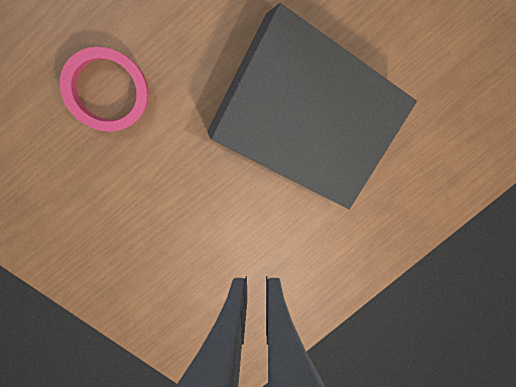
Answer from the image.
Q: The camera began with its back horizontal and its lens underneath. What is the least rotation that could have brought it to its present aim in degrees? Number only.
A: 22
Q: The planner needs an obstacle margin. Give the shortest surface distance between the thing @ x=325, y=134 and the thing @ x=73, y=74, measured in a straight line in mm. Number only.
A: 88
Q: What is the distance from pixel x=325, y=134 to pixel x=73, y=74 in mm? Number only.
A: 323
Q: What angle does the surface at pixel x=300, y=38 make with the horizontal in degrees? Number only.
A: 0
